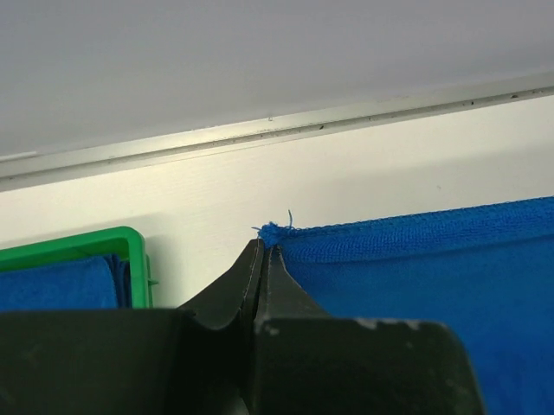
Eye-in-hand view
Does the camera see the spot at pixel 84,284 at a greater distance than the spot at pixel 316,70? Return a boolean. false
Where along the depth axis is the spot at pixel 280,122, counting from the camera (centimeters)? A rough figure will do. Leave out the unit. 44
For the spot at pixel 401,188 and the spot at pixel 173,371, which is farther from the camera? spot at pixel 401,188
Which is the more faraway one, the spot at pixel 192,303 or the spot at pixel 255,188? spot at pixel 255,188
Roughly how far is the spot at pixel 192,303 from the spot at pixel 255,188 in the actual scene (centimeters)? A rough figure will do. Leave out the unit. 32
